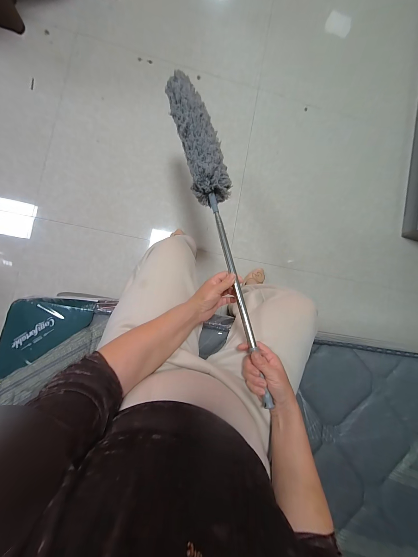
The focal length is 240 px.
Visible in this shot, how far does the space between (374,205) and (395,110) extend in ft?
1.555

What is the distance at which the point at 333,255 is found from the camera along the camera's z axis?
1023 millimetres

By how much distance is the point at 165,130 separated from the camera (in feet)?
3.150

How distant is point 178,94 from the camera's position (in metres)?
0.582

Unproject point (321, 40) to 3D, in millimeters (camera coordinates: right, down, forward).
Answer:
(493, -1039, 1043)

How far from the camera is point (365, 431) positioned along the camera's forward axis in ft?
1.821

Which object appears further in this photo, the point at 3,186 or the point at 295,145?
the point at 295,145

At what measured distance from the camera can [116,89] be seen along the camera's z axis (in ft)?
3.057

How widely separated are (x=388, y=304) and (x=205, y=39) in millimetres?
1360

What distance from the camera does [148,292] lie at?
0.465m

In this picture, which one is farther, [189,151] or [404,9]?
[404,9]

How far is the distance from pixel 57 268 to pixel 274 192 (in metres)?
0.911

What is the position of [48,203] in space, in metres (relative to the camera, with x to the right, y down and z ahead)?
(-0.591, -0.275, 0.877)

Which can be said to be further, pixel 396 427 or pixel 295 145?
pixel 295 145

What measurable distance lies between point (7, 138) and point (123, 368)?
1.027 m

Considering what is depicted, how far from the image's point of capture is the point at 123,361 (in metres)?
0.354

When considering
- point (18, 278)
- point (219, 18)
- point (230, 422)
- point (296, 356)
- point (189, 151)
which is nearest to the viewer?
point (230, 422)

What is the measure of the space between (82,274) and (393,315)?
50.00 inches

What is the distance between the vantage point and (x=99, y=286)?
911mm

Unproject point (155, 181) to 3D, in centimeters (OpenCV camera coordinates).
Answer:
(-21.4, -38.4, 94.9)

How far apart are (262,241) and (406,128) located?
0.832 m

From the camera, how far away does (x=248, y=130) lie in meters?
1.020

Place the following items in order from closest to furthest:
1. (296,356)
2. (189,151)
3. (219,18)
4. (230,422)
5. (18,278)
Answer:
1. (230,422)
2. (296,356)
3. (189,151)
4. (18,278)
5. (219,18)
